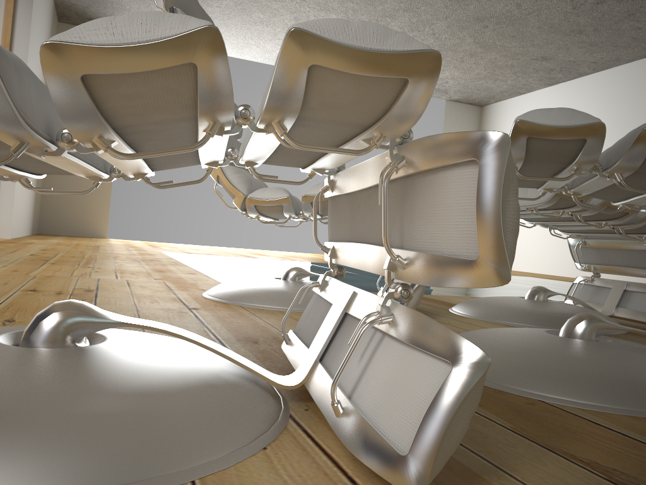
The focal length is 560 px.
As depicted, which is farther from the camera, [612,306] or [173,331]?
[612,306]

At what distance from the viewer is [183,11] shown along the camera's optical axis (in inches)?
67.0

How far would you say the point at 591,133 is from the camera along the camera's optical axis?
783 mm

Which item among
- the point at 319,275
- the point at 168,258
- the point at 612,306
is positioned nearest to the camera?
the point at 319,275

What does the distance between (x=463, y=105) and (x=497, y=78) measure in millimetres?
1354

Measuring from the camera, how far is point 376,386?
0.50 m

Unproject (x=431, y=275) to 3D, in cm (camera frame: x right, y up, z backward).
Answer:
(9, -4, -49)

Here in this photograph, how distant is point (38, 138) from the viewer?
461mm

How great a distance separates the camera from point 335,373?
61 centimetres

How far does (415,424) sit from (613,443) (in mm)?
333

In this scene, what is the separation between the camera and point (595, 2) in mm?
4859

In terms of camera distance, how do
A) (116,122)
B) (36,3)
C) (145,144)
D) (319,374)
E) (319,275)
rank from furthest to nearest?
1. (36,3)
2. (319,275)
3. (319,374)
4. (145,144)
5. (116,122)

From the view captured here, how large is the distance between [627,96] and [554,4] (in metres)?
1.91

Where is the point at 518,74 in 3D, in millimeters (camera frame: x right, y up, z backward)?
(2438, 1876, -6960)

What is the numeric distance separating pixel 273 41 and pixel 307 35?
6.46m

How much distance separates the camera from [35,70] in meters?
4.98

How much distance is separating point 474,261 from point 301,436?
0.88 ft

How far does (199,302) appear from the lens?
156cm

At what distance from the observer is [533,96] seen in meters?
7.61

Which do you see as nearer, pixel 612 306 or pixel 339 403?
pixel 339 403

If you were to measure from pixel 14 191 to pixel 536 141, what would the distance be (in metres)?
4.57

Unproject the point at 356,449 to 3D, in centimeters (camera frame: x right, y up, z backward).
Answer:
(3, -19, -47)

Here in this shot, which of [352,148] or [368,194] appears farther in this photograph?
[368,194]
